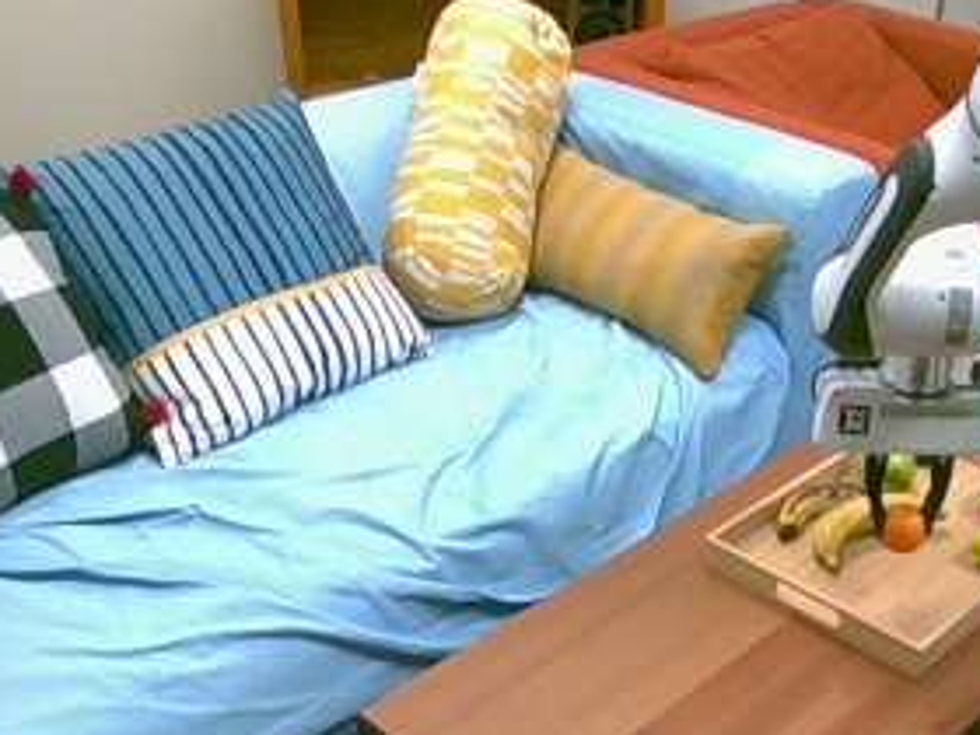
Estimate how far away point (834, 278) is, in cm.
122.5
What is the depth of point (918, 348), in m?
1.240
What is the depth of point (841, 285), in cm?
121.3
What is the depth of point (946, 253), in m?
1.247
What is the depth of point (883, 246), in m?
1.137
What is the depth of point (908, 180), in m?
1.092
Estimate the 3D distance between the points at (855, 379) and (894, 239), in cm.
27.5
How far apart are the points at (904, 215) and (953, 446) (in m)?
0.354
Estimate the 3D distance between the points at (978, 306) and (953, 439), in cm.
20.3
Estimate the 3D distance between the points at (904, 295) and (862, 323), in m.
0.045
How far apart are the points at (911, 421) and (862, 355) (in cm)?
17.1
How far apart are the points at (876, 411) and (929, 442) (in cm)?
6.3
